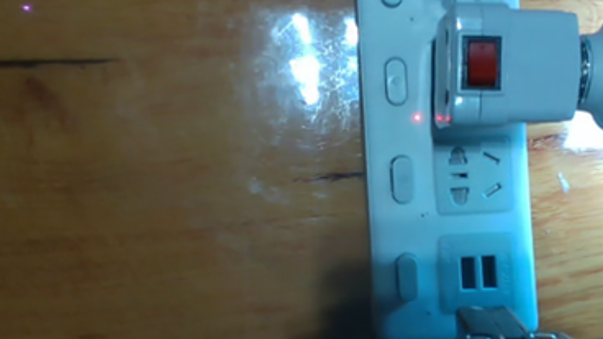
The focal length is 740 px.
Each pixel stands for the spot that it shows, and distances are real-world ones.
range the spot at (63,30) to the spot at (390,269):
7 in
viewer distance to the spot at (0,77):
14 in
the spot at (340,154) depth estimate:
14 in
3D dist the spot at (397,92) to the spot at (340,154):
2 in
the spot at (366,218) distance to camera:
14 in
